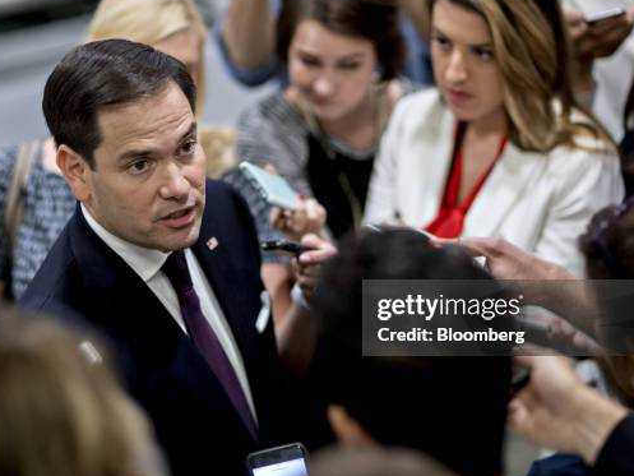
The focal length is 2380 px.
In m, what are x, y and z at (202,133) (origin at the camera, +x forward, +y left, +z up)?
(6.36, 0.31, 0.28)

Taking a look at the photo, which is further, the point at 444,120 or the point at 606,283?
the point at 444,120

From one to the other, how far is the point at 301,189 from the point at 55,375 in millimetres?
3644

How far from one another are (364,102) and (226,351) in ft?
7.37

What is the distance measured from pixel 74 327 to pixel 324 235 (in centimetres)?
175

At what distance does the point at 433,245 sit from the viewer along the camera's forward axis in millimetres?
3676

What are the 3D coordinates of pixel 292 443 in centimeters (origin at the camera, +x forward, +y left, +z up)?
(433, 4, -37)

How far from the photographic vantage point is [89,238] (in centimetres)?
432

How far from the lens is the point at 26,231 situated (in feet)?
17.8

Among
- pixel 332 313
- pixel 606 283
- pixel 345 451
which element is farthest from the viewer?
pixel 606 283

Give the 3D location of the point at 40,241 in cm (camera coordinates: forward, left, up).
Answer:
(540, 63, -1)

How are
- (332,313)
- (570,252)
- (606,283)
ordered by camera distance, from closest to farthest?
1. (332,313)
2. (606,283)
3. (570,252)

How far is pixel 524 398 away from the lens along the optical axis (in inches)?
146

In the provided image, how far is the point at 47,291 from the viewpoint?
165 inches

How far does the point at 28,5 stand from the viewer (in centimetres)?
1226

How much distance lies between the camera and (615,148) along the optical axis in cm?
569

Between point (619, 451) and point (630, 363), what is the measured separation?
2.35ft

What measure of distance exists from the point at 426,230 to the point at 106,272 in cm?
162

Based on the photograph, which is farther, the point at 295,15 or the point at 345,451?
the point at 295,15

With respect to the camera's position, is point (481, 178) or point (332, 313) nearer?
point (332, 313)

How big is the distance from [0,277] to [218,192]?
2.59 feet

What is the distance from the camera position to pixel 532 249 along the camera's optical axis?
557cm

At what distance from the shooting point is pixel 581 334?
4.64 meters
